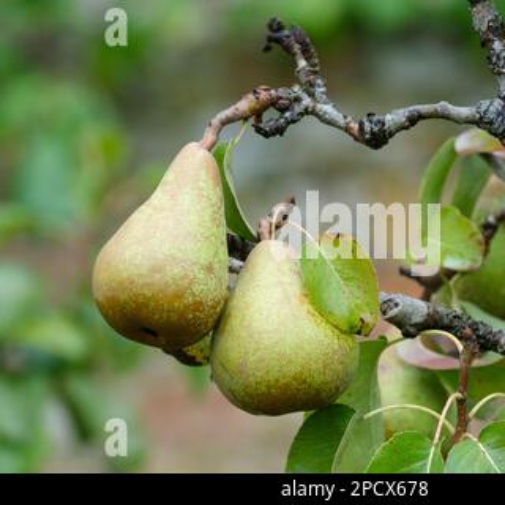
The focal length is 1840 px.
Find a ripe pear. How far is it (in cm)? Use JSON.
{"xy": [169, 259], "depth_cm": 81.1}
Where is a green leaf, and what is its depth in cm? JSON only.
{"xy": [362, 404], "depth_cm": 90.8}
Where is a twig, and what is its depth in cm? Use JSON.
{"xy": [464, 387], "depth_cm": 85.5}
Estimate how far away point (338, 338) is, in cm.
82.9
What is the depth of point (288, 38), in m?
0.879
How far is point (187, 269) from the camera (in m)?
0.811
